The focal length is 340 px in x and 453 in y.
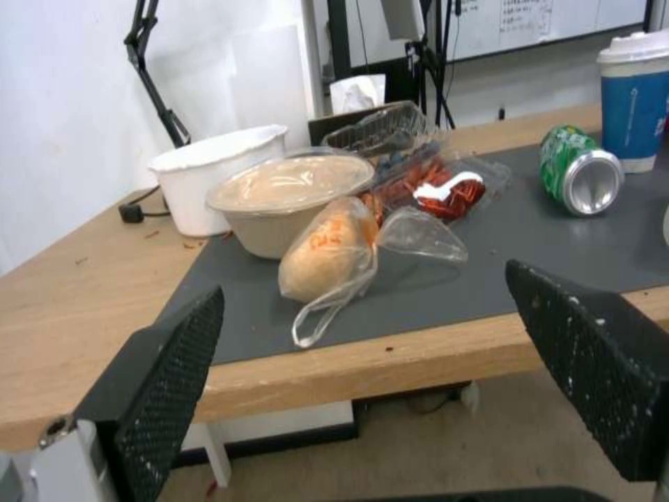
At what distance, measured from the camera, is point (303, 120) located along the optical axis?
2.639 ft

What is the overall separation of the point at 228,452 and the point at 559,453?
3.516 feet

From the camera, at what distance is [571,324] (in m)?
0.088

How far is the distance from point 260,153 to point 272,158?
24mm

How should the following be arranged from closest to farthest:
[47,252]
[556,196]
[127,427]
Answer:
[127,427], [556,196], [47,252]

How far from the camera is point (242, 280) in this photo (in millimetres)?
398

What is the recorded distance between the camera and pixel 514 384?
124.4cm

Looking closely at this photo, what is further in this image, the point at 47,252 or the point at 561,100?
the point at 561,100

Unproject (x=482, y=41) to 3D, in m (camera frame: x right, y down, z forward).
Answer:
(1.061, -1.137, 2.391)

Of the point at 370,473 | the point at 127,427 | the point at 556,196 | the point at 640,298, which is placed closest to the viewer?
the point at 127,427

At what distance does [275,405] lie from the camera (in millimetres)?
267

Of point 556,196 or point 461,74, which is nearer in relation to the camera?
point 556,196

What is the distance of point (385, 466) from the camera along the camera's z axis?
108.2cm

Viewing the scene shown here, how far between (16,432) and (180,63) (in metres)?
0.700

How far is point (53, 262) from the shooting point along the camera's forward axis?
1.845ft

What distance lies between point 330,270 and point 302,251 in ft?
0.092

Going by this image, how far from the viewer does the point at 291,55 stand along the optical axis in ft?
2.480

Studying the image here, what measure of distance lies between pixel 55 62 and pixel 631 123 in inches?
44.24

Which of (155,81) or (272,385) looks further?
(155,81)

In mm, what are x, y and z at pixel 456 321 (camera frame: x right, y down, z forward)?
(101, 41, 277)

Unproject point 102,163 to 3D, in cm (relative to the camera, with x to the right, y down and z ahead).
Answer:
(-59.6, -17.8, 87.0)

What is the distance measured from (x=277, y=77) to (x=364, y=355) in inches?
25.24

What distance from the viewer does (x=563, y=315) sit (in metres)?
0.091
